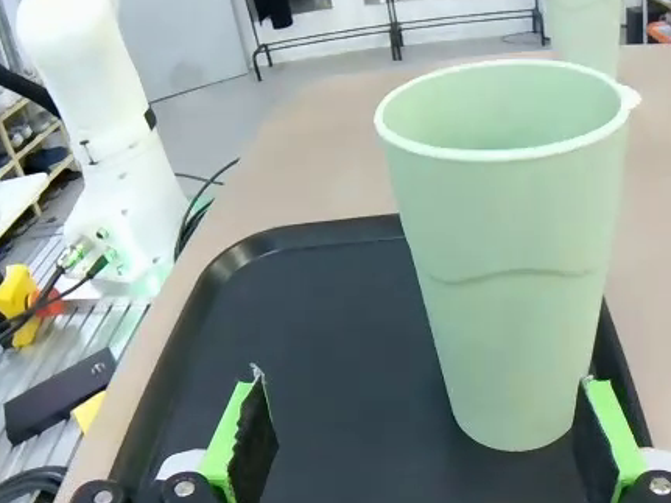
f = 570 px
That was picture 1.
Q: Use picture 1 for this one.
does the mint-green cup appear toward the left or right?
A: right
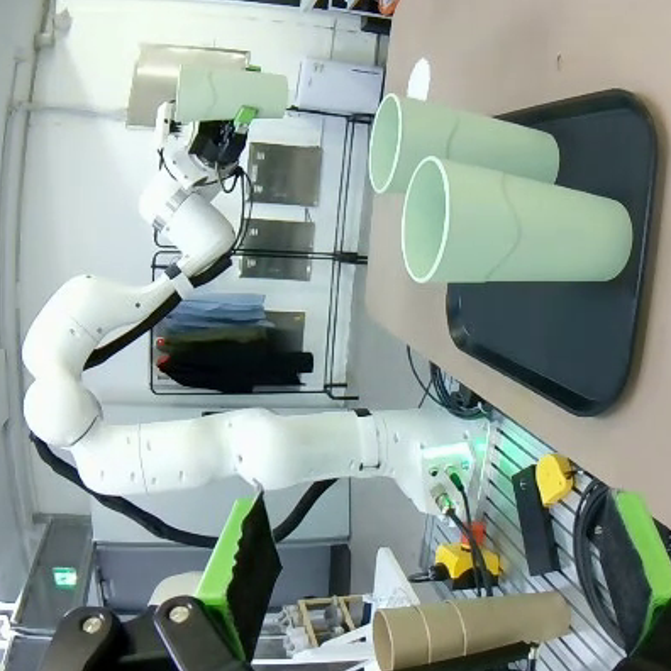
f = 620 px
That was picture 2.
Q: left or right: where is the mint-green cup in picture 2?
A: right
